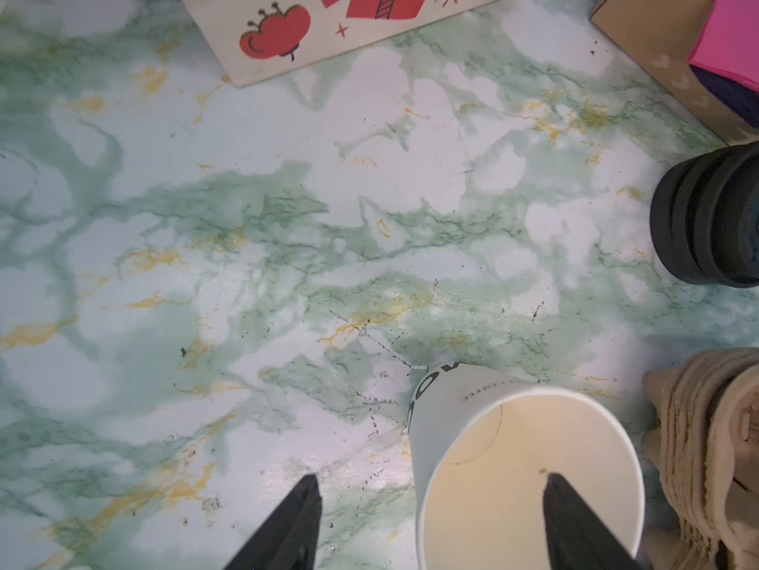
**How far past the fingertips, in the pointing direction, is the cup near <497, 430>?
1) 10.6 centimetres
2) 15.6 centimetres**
1)

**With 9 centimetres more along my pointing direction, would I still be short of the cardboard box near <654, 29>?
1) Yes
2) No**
1)

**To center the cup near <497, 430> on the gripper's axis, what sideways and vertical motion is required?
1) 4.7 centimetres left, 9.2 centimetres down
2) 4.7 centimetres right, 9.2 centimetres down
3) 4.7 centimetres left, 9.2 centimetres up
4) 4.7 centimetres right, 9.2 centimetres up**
2)

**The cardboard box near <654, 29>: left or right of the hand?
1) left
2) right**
2)

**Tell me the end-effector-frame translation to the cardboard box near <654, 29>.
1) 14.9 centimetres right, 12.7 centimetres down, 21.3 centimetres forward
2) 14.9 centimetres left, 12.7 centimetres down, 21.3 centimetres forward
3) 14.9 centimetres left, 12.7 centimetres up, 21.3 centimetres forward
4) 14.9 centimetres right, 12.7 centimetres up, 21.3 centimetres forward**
4)

